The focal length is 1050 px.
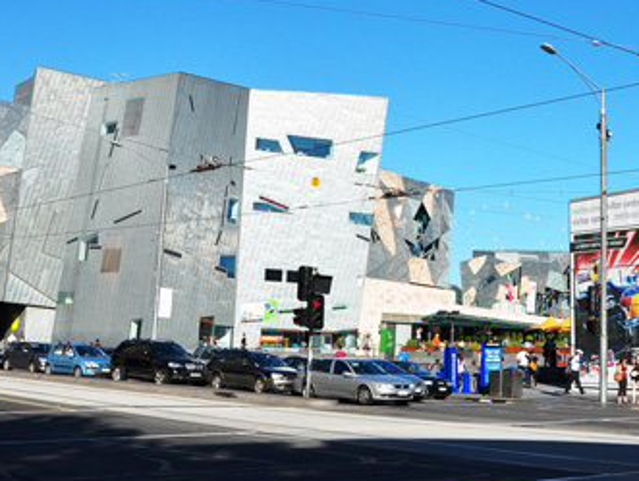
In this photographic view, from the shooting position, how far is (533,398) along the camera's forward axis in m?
37.4

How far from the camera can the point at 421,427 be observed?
2166 cm

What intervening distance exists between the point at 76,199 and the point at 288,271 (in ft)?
49.4

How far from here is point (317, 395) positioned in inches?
1338

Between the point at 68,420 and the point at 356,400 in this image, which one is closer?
the point at 68,420

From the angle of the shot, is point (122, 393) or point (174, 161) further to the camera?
point (174, 161)

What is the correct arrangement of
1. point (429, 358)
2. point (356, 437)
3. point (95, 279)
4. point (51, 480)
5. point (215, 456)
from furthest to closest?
point (95, 279) > point (429, 358) > point (356, 437) > point (215, 456) > point (51, 480)

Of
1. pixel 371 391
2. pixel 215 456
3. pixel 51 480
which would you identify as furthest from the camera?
pixel 371 391

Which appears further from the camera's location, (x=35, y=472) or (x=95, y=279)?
(x=95, y=279)

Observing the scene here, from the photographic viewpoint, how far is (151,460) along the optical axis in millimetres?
14748

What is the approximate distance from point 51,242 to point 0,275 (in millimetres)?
3758

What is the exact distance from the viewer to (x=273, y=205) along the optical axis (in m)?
70.6

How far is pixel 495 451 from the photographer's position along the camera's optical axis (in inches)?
663

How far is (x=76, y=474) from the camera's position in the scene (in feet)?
43.5

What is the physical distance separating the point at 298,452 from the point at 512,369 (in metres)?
22.6

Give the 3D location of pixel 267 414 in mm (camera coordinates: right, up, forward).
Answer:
(-1161, -3949, 24510)

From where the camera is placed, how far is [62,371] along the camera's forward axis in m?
43.0

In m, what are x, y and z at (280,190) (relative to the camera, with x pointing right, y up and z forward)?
(-2.55, 3.38, 70.82)

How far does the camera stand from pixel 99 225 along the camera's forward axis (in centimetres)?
7028

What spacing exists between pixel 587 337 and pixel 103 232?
111ft

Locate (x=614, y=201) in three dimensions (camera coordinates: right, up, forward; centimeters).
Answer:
(1260, 162, 4392)

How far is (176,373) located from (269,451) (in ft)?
72.3

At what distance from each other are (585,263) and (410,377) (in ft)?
51.3
